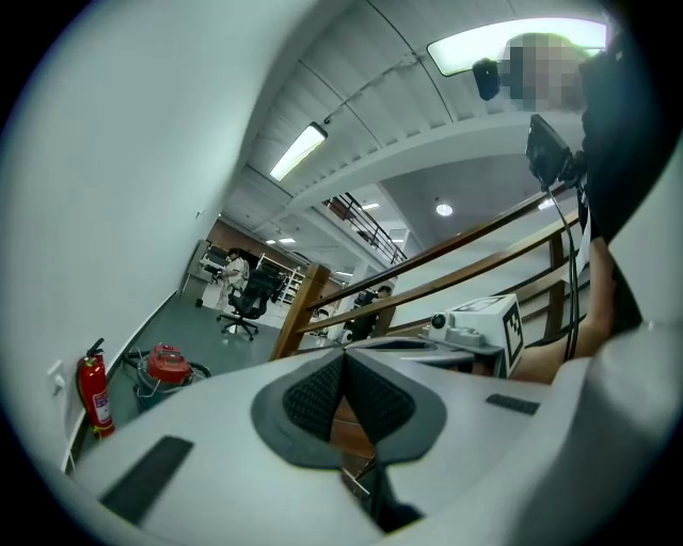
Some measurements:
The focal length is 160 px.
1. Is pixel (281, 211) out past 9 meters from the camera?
Nope.
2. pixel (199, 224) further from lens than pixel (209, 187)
Yep.
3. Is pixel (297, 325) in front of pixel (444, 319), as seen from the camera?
Nope.
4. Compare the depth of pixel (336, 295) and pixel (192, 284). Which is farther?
Pixel (192, 284).
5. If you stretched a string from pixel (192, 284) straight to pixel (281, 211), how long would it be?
Roughly 2.53 meters.
